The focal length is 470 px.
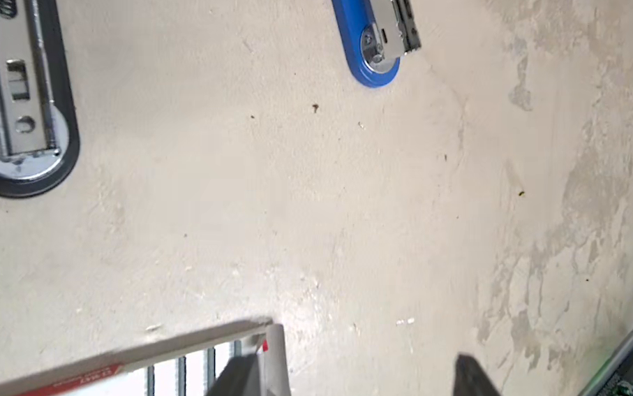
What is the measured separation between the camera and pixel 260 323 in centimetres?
24.7

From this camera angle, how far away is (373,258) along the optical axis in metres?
0.284

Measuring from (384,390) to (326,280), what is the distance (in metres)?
0.078

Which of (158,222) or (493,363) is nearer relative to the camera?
(158,222)

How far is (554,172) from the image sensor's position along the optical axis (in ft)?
1.286

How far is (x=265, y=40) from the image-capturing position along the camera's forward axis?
235 millimetres

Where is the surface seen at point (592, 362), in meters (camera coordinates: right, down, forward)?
(0.254, 0.138, 0.438)

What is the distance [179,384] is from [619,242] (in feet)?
1.436

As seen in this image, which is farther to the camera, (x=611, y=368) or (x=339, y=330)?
(x=611, y=368)

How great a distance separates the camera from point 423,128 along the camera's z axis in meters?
0.301

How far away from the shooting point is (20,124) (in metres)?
0.162

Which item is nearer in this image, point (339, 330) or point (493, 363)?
point (339, 330)

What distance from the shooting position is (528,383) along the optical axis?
37.9cm

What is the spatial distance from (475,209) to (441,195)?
0.038 meters

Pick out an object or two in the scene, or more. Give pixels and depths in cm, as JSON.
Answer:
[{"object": "staples", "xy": [180, 384], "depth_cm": 22.6}]

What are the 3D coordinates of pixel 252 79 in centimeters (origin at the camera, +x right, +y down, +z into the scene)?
(-3.2, -5.6, 23.3)

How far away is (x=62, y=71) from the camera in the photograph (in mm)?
187

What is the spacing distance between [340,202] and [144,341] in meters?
0.113
